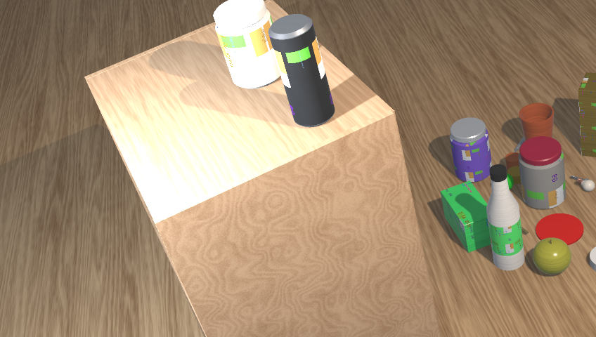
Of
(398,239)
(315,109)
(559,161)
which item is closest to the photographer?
(315,109)

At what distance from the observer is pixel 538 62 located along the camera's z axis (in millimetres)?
2191

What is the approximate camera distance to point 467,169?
1.864 m

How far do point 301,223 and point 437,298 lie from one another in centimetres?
66.5

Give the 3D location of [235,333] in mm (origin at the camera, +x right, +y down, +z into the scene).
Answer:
(-82, 216, 1117)

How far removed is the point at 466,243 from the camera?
171.3 cm

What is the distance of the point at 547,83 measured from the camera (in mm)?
2109

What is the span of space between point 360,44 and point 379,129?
4.810 feet

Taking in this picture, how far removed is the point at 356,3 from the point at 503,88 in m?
0.703

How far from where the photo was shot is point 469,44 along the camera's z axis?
2.334 meters

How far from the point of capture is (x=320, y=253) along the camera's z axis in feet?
3.628

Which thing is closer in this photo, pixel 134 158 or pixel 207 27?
pixel 134 158

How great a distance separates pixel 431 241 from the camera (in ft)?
5.827

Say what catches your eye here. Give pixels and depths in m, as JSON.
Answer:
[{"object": "cup", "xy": [537, 120], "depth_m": 1.909}, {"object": "bottle", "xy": [504, 222], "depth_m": 1.588}]

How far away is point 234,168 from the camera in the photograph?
103.0 cm

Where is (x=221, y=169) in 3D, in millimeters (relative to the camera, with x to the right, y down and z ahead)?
(-92, 1, 1034)

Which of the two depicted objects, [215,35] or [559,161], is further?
[559,161]

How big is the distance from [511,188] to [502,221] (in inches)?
10.88
